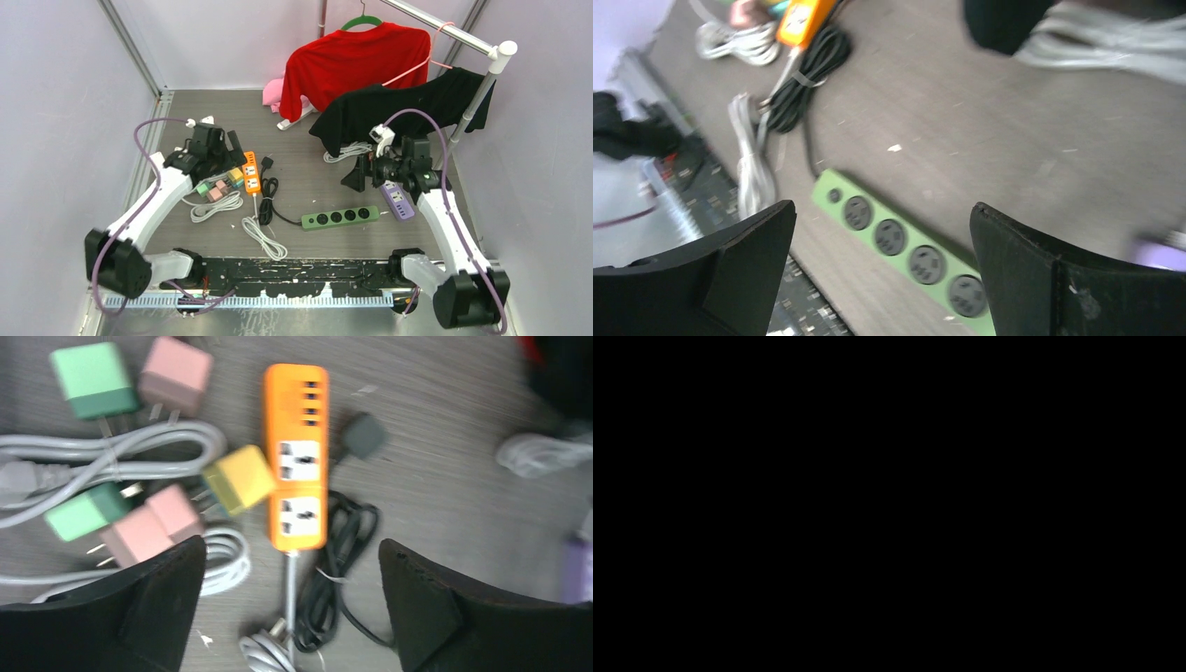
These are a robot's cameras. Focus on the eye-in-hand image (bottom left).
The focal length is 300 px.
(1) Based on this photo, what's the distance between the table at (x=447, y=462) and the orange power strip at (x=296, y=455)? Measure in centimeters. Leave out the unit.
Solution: 19.5
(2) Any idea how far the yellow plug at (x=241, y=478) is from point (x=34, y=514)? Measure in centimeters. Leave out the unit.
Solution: 14.2
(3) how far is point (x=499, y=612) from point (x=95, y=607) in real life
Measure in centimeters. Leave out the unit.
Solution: 8.5
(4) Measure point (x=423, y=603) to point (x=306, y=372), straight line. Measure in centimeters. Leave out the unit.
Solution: 20.8
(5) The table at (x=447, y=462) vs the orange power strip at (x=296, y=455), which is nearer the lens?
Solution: orange power strip
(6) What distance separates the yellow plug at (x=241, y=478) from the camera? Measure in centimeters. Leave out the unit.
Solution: 23.2
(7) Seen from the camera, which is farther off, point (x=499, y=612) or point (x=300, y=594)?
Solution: point (x=300, y=594)
